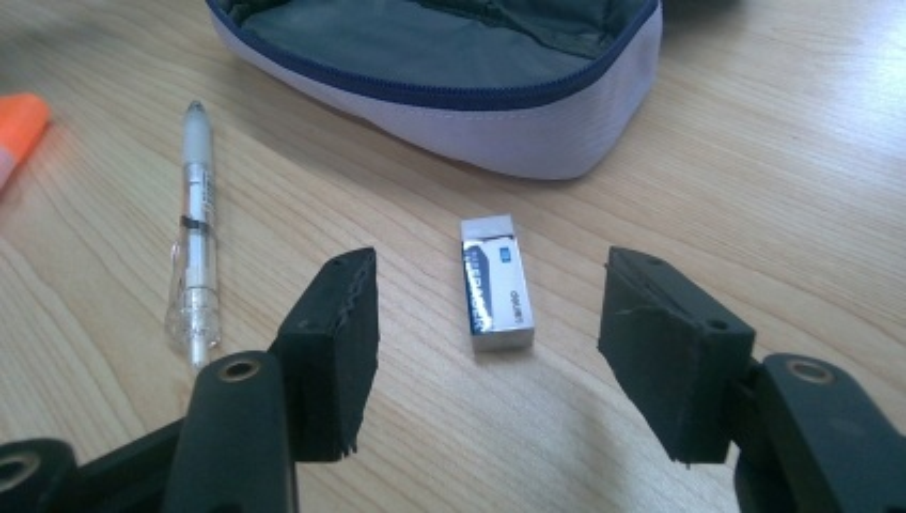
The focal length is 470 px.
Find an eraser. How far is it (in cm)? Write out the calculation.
Location: (501, 321)
Endpoints: (466, 287), (523, 279)
Span in pixels = sqrt((523 - 466)**2 + (287 - 279)**2) = 58 px
Physical span ~ 1.7 cm
Distance from the camera = focal length * physical span / span in pixels = 470 * 1.7 / 58 = 13.8 cm
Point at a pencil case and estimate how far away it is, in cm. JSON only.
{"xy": [533, 116], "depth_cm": 14.5}
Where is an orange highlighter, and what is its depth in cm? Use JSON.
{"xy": [24, 107], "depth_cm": 22.5}
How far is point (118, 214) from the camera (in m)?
0.191
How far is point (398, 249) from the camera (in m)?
0.164
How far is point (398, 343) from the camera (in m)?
0.141
